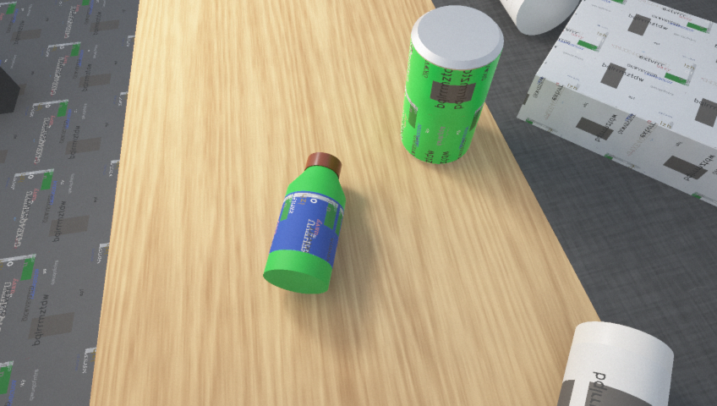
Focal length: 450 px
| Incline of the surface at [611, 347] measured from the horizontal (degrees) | 33 |
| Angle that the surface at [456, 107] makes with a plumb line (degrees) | 0 |
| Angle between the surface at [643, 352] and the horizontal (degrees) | 1 |
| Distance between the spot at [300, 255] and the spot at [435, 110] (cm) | 15.1 |
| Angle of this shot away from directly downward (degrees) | 30 |
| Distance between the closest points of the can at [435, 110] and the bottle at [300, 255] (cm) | 6.5 |
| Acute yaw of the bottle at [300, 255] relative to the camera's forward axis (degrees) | 11 |
